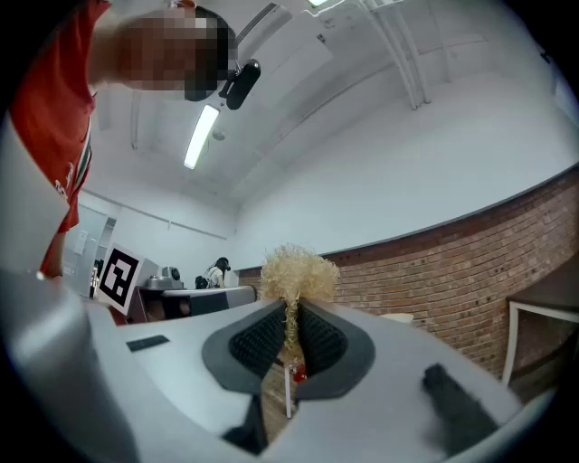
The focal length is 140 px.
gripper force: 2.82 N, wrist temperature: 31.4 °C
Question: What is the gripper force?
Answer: The gripper force is 2.82 N.

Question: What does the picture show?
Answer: A gripper's dark jaws hold a frizzy, straw-coloured tuft in a white-walled room with a brick lower wall.

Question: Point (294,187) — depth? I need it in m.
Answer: 2.09m

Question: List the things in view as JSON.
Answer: ["gripper jaws", "frizzy straw-coloured object", "person in red top", "person in background", "black and white square marker", "brick wall", "white wall", "ceiling light"]

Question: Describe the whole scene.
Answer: A wide-angle view looks past a gripper holding a frizzy, pale yellow object with a red bit near its lower end. A person in a red top and dark cap leans in at the upper left, with their face pixelated. Behind are white walls, a stretch of brickwork, ceiling lights and another person in the background.

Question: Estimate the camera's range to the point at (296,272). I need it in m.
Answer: 0.10m

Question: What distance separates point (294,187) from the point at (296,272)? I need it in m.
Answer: 2.12m

